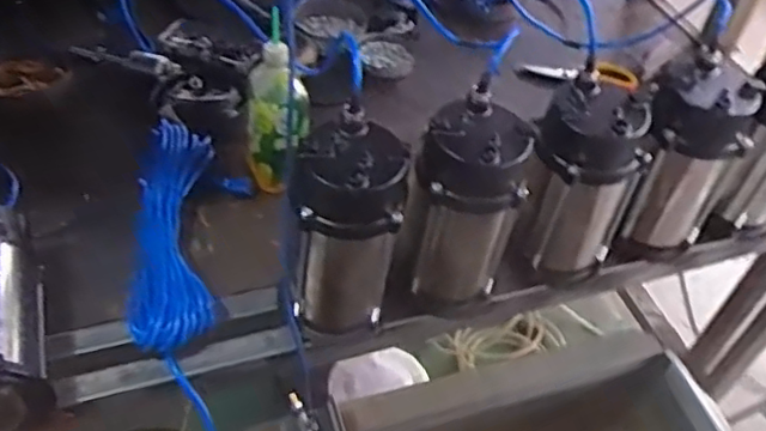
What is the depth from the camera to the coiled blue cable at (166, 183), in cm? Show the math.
Edges: (172, 121), (172, 352)
Real size across the view ≈ 30.1 cm
Apparent size = 352 - 121 = 231 px
Focal length ≈ 730 px
Depth = focal length × real size / apparent size = 730 × 30.1 / 231 = 95.1 cm
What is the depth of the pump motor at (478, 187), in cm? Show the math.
Edges: (489, 73), (447, 303)
Real size across the view ≈ 27.9 cm
Apparent size = √((489 - 447)² + (303 - 73)²) = 234 px
Depth = focal length × real size / apparent size = 730 × 27.9 / 234 = 87.0 cm
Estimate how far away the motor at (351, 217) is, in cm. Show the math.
Edges: (358, 100), (330, 334)
Real size across the view ≈ 26.8 cm
Apparent size = √((358 - 330)² + (334 - 100)²) = 236 px
Depth = focal length × real size / apparent size = 730 × 26.8 / 236 = 82.9 cm
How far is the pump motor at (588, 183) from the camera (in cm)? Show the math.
Edges: (585, 72), (568, 272)
Real size across the view ≈ 25.3 cm
Apparent size = √((585 - 568)² + (272 - 72)²) = 201 px
Depth = focal length × real size / apparent size = 730 × 25.3 / 201 = 91.9 cm
